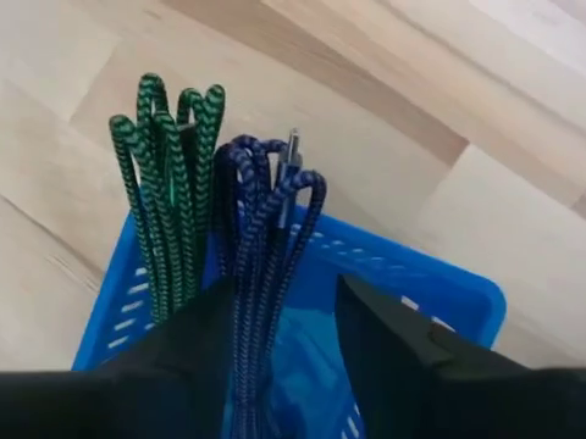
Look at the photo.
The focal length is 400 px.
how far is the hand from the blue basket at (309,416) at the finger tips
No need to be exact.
Around 0.09 m to the blue basket at (309,416).
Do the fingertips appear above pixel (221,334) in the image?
Yes.
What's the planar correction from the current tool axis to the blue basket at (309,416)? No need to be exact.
The gripper should go 0.01 m to the right and 0.08 m down.
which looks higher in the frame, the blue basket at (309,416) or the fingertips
The fingertips are higher in the frame.
